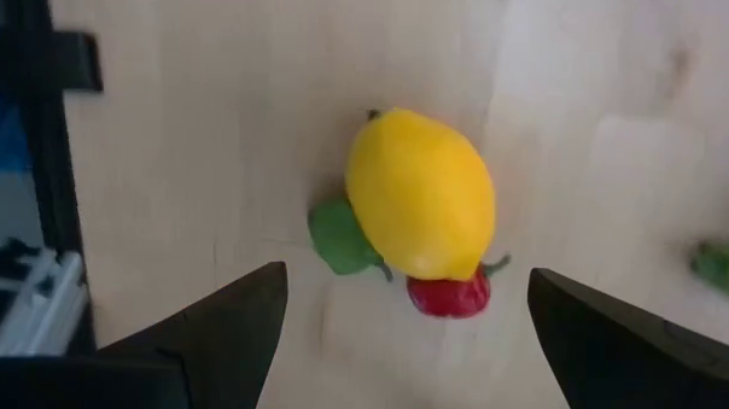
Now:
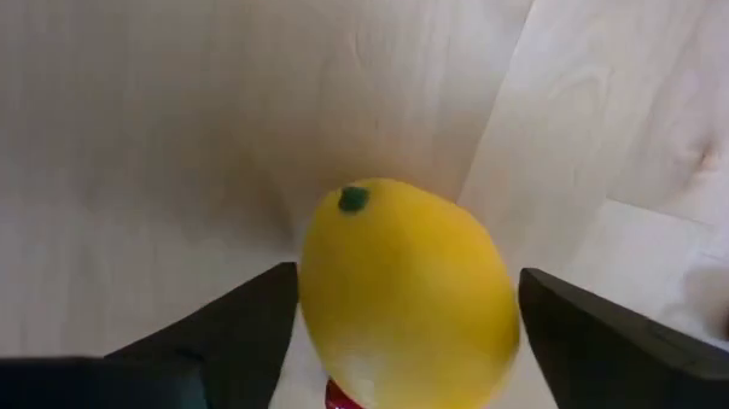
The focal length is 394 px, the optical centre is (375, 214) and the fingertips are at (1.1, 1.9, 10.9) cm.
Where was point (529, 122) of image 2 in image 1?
[530, 54]
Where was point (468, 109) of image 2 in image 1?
[484, 48]
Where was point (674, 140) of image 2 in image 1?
[652, 55]
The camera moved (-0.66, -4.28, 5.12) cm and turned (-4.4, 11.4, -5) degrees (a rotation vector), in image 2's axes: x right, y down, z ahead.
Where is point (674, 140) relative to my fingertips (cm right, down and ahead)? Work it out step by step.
In image 1: (652, 55)
Lens distortion: small
Without the rotation = (652, 55) rotated by (4.4, -11.4, 5) degrees = (567, 59)
Parallax in x = 567 - 674 = -107 px
Pixels from centre = 567 - 375 = 192 px
Depth = (focal length * move right - pixels from centre * move ahead) / parallax = (394 * (-0.66) - 192 * 5.12) / (-107) = (-260.04 - 983.04) / (-107) = -1243.08 / (-107) = 11.6 cm
Right of the camera = (x - centre x) * depth / focal length = (674 - 375) * 11.6 / 394 = 8.8 cm
Down from the camera = (y - centre y) * depth / focal length = (140 - 214) * 11.6 / 394 = -2.2 cm
From the fingertips = (right, down, depth) - fingertips = (8.8, -2.2, 11.6) - (1.1, 1.9, 10.9) = (7.7, -4.1, 0.7) cm
Between the fingers? no
